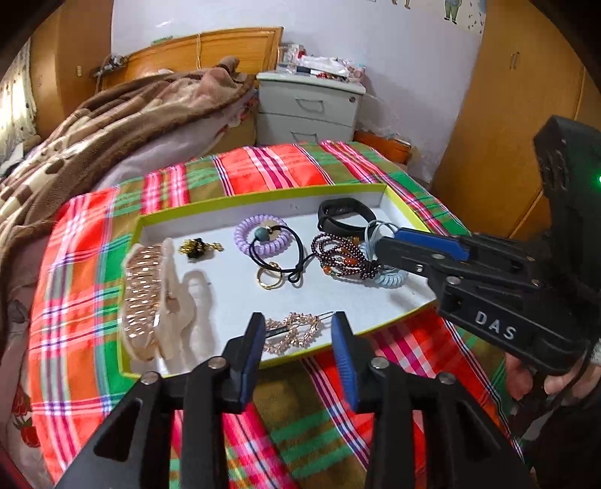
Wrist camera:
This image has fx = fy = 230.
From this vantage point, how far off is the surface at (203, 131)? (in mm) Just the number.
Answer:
535
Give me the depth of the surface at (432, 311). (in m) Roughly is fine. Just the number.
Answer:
0.19
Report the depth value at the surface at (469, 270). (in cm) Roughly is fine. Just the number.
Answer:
10
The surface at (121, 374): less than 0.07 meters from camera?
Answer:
No.
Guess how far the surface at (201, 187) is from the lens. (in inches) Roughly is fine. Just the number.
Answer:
10
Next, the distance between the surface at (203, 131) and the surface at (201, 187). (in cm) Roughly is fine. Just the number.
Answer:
41
